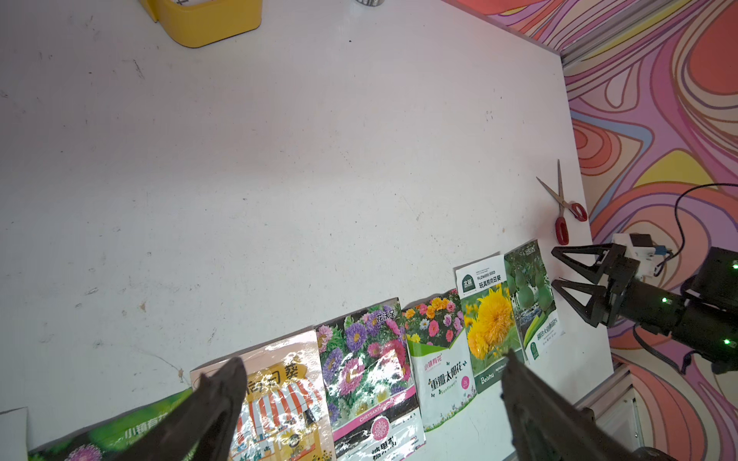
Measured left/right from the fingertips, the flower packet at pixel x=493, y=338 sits 19.3 centimetres right.
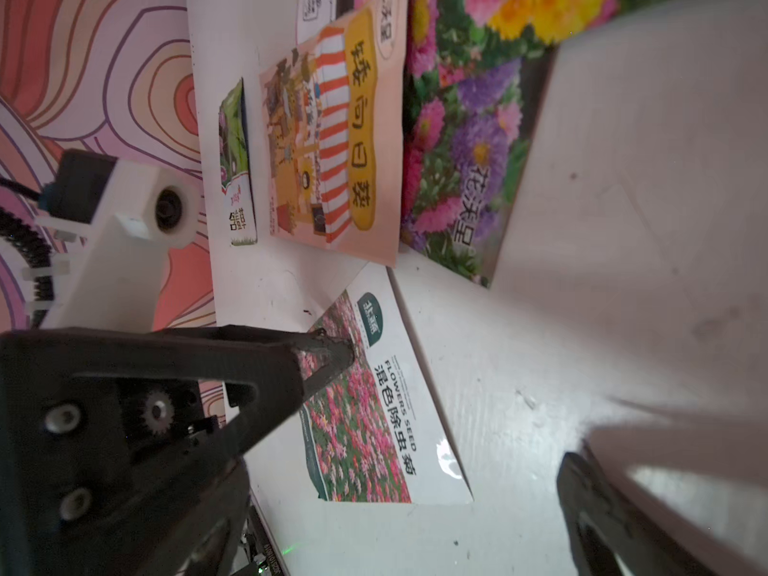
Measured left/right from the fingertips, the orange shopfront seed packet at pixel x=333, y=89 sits 4.3 centimetres left.
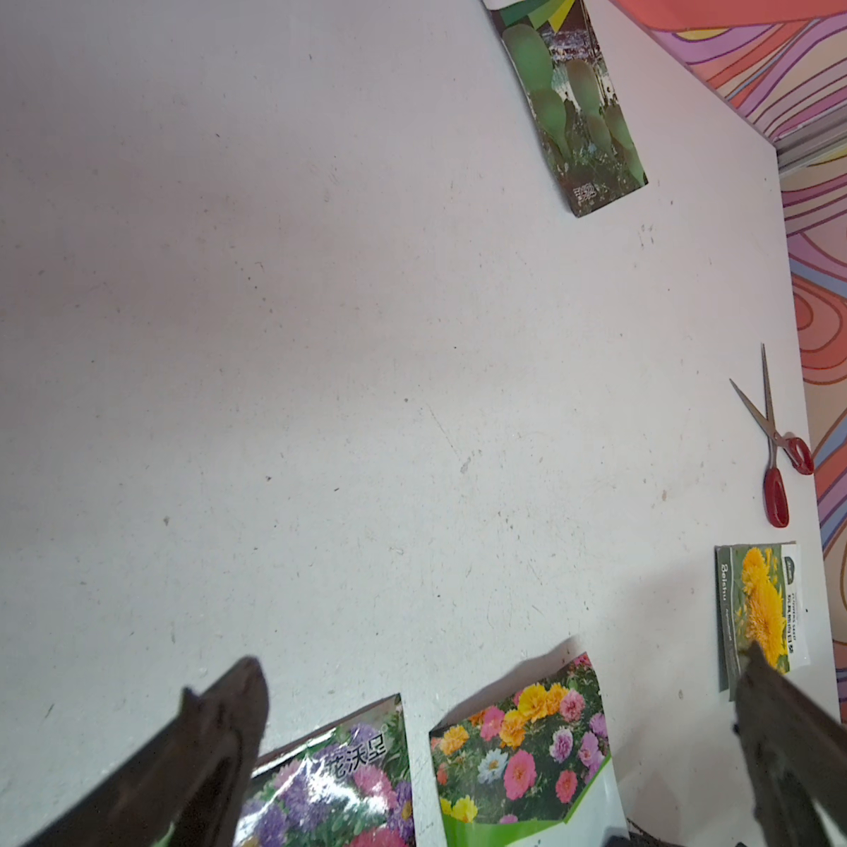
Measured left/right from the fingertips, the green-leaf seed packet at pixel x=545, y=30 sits 3.6 centimetres right.
